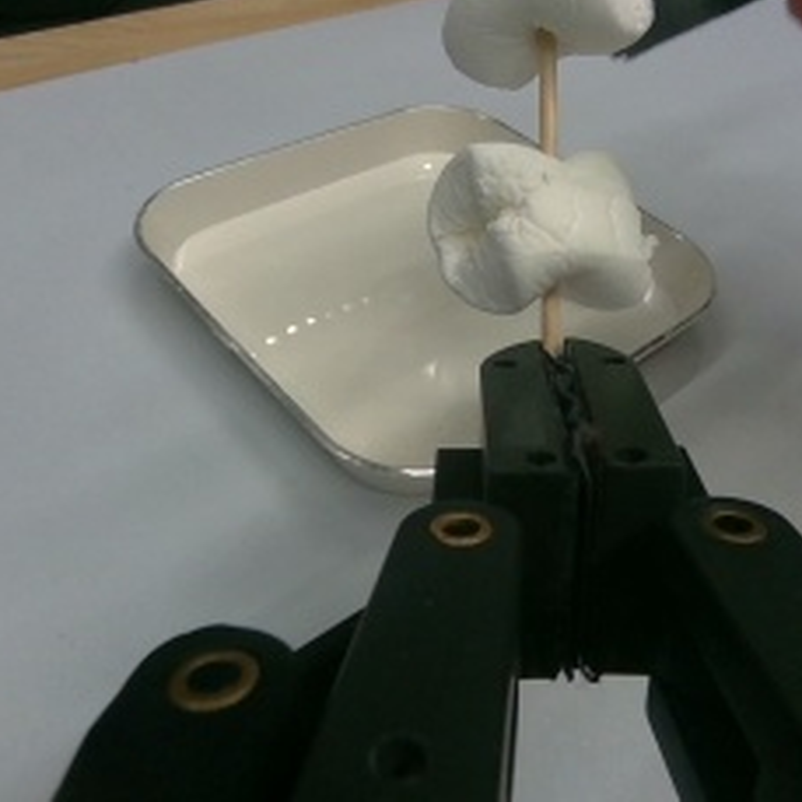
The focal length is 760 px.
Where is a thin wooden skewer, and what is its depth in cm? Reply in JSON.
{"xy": [544, 36], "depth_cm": 16.5}
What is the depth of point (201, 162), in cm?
29.8
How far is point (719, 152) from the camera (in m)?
0.350
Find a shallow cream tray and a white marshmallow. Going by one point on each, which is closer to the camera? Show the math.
Shallow cream tray: pixel (285, 236), depth ≈ 26.8 cm
White marshmallow: pixel (579, 1), depth ≈ 15.2 cm
Comparison: 15.2 < 26.8
Closer: white marshmallow
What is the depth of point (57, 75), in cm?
37.2
